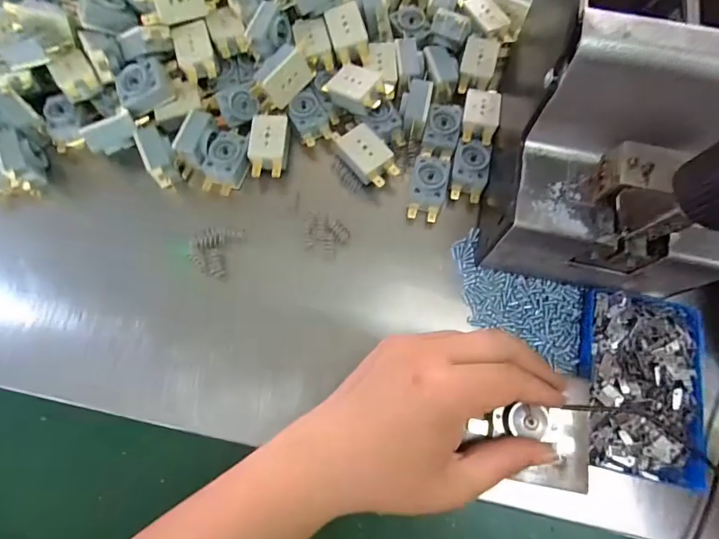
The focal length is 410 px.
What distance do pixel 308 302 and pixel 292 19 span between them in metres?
0.271

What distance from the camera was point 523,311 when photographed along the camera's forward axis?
11.20 inches

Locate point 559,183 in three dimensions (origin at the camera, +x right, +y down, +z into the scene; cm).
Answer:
(11.2, -4.8, 22.9)

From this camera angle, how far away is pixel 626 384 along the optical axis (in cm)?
26.4

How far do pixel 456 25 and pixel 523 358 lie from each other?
0.255m

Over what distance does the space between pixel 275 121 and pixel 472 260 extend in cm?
18.2

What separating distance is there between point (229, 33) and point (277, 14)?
4.2cm

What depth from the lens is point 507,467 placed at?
0.704ft

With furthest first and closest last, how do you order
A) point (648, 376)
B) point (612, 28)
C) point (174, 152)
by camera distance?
point (174, 152) → point (648, 376) → point (612, 28)

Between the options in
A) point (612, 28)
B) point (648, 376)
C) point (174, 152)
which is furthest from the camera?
point (174, 152)

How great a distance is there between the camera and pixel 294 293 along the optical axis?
1.487 ft

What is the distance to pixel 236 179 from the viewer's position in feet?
1.018

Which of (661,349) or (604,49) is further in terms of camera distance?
(661,349)

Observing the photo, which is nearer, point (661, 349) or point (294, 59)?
point (661, 349)

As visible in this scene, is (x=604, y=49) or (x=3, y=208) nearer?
(x=604, y=49)

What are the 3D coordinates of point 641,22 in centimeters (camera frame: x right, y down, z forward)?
(12.4, -10.8, 18.0)

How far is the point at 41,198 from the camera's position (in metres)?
0.327

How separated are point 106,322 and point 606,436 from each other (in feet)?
2.256

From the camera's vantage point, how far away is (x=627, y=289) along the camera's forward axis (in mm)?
278

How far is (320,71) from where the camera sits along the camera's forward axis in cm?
32.5

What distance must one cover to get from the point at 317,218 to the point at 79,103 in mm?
209

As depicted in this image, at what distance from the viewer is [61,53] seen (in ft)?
1.048

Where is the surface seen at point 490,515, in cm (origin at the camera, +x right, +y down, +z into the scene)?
(8.5, 16.0, 26.7)
